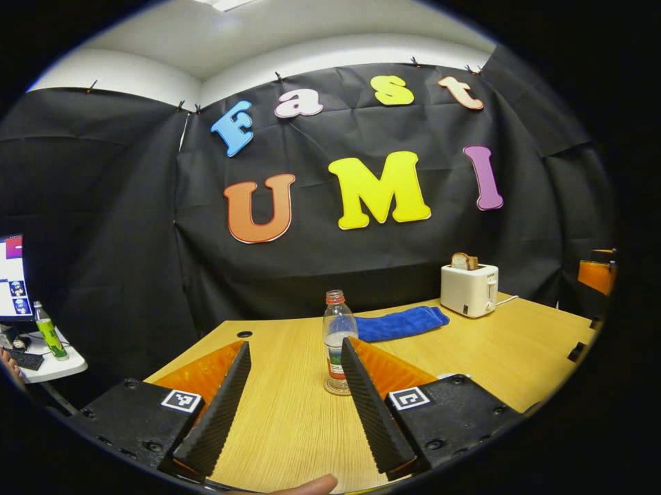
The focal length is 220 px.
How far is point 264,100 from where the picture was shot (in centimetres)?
80.1

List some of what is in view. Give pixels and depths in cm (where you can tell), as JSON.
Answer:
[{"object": "small white side table", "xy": [59, 366]}, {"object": "wooden desk", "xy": [286, 412], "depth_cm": 24.7}]

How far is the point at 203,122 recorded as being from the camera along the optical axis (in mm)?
820

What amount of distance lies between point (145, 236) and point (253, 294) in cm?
50.6

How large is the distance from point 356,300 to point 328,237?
26.3cm

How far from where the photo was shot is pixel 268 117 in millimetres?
791

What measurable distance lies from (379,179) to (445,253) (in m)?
0.38

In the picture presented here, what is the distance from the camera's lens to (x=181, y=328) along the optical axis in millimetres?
683

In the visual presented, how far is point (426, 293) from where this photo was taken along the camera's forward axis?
73.9 centimetres

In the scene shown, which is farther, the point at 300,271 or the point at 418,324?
the point at 300,271

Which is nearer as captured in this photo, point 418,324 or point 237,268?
point 418,324

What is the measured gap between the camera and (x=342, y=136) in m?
0.75

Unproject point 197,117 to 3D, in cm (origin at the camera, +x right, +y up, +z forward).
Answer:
(-68.4, 82.0, 82.2)

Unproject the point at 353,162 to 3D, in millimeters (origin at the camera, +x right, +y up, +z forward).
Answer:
(92, 349, 738)

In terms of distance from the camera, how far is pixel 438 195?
0.71 m

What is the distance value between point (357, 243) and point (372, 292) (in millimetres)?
196

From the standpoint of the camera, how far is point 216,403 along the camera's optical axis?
0.06 meters
